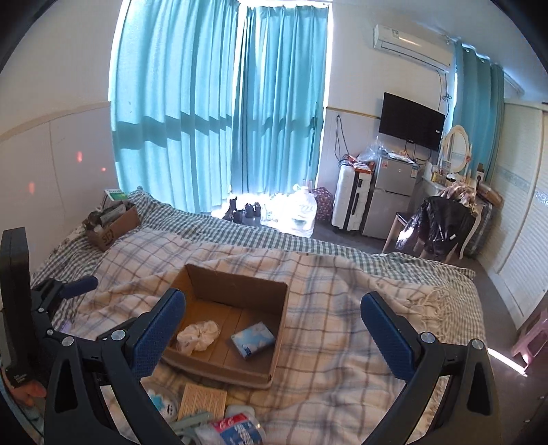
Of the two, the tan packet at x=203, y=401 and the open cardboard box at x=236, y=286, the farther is the open cardboard box.
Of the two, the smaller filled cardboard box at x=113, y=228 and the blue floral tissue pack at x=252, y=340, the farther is the smaller filled cardboard box.
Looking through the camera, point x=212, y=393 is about 26.2 centimetres away.
